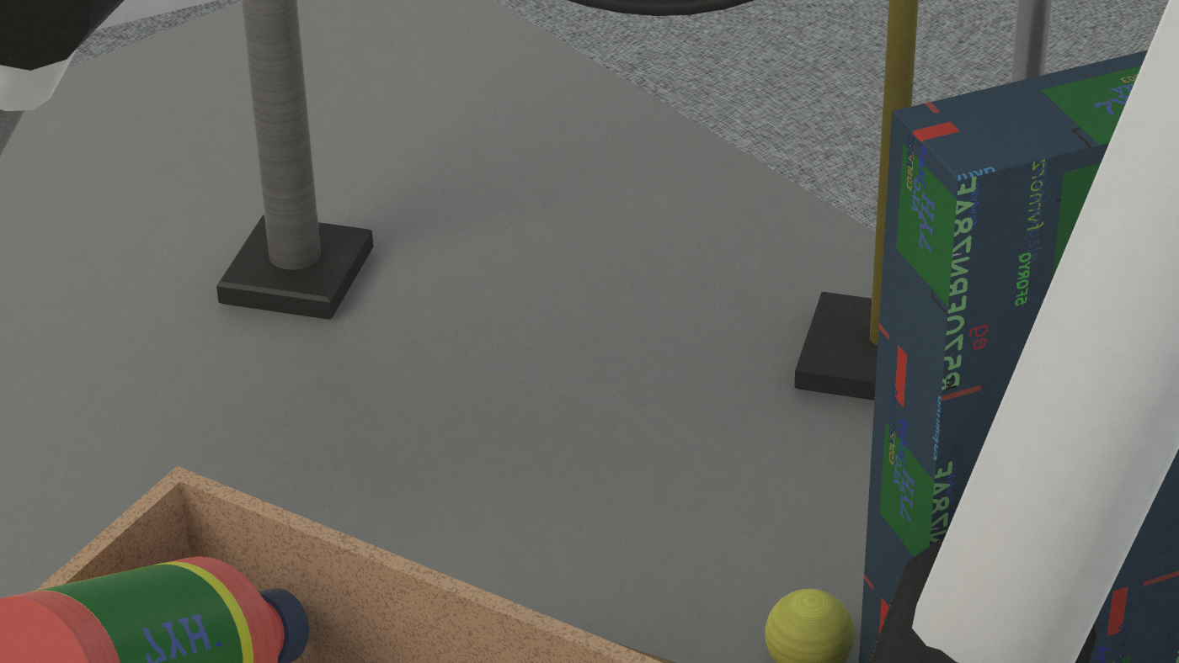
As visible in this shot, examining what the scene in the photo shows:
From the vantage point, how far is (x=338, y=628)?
1.026 meters

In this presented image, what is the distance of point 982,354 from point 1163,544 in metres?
0.165

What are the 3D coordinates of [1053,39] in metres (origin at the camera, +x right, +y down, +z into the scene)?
(0.605, -0.382, 3.431)

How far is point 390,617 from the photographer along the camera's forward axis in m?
1.004

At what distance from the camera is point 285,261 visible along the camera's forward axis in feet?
4.647

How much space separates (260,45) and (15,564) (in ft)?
0.954

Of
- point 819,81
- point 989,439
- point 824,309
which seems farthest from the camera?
point 819,81

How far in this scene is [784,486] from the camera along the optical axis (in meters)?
1.289

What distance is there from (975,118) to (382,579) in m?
0.284

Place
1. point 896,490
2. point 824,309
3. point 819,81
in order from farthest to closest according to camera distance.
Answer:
point 819,81 → point 824,309 → point 896,490

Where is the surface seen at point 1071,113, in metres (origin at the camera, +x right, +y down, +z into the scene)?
(0.183, -0.083, 0.998)

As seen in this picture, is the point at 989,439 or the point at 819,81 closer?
the point at 989,439

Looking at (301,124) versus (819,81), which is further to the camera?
(819,81)

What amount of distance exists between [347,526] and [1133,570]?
0.378 metres

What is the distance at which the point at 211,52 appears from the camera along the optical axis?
1.637 metres

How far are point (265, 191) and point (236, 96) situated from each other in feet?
0.703

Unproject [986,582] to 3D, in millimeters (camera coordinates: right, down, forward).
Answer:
(144, 91, 952)

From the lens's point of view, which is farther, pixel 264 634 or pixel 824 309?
pixel 824 309

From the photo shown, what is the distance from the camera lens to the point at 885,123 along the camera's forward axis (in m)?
1.278

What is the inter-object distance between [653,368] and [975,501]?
0.433 meters

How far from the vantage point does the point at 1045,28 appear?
2.201 meters

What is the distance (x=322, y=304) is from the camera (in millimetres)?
1400

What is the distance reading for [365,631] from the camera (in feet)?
3.339
